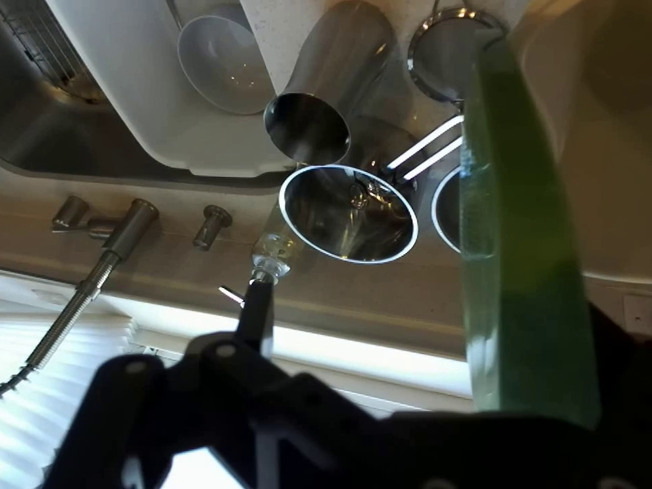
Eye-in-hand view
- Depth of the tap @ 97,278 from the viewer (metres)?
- 0.831 metres.
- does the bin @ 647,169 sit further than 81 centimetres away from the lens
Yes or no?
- No.
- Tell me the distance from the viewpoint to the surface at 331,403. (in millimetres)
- 90 millimetres.
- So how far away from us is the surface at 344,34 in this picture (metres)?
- 0.481 metres.
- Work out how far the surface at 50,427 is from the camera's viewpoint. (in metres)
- 0.803 metres.
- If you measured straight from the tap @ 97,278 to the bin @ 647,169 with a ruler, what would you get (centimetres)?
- 78.0 centimetres.
